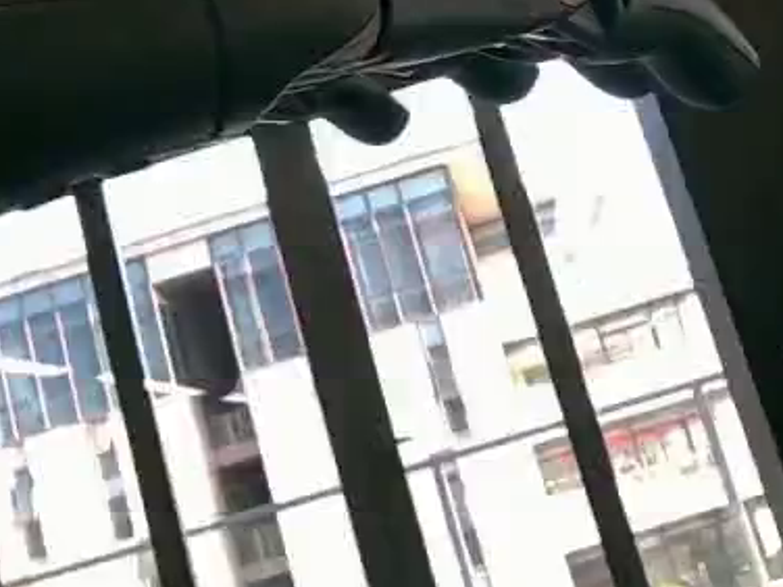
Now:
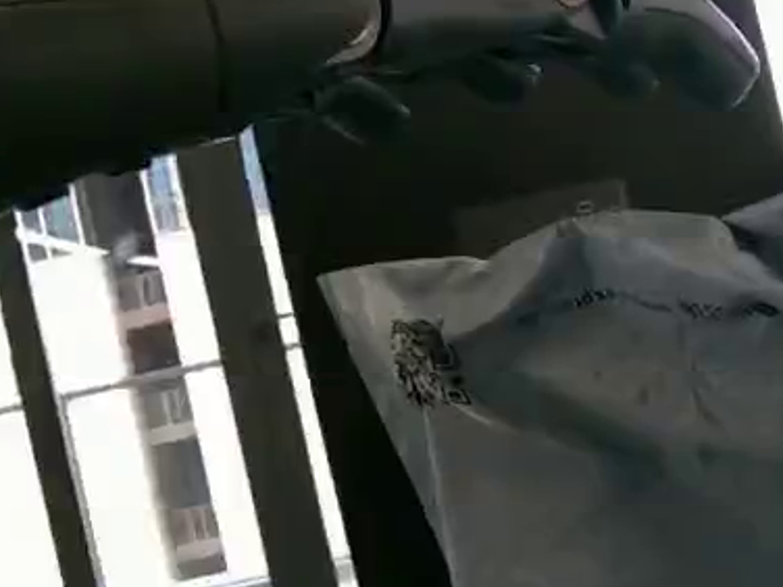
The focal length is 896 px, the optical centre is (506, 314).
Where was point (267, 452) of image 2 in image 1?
[391, 578]
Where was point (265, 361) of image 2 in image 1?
[387, 488]
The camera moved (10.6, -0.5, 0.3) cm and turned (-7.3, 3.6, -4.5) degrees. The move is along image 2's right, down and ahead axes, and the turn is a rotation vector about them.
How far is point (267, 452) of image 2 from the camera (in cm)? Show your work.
Match in image 1: (391, 578)
Lens distortion: small
Corrected for the turn = (391, 578) rotated by (7.3, -3.6, 4.5) degrees = (322, 448)
Disparity in x = 322 − 267 = 55 px
Pixels from centre = 322 − 506 = -184 px
Depth = (focal length × move right − pixels from centre × move ahead) / disparity = (896 × 10.6 − (-184) × 0.3) / 55 = (9497.6 − (-55.2)) / 55 = 9552.8 / 55 = 173.7 cm
